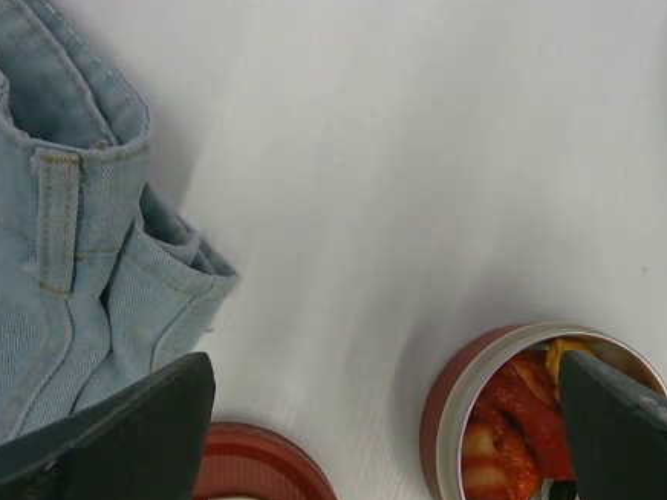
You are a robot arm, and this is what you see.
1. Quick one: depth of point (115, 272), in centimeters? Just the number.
23
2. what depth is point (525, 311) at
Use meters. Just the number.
0.31
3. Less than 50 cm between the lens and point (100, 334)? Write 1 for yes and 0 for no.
1
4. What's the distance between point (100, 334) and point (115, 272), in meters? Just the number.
0.03
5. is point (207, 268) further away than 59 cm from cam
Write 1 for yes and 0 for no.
0
